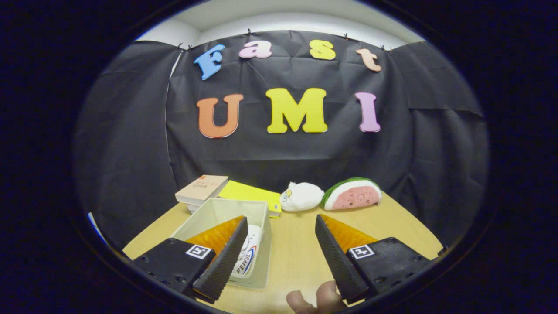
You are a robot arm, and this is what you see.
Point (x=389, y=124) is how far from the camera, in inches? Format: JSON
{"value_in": 29.0}

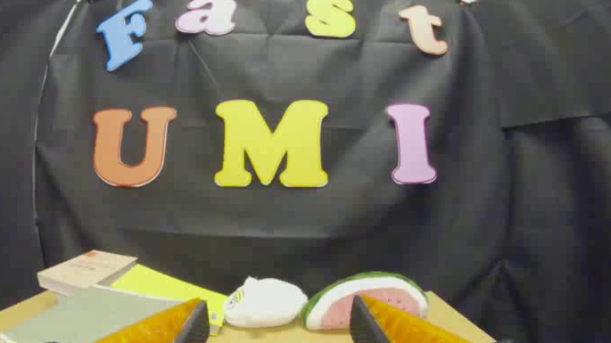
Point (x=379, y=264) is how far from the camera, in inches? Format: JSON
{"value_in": 34.6}

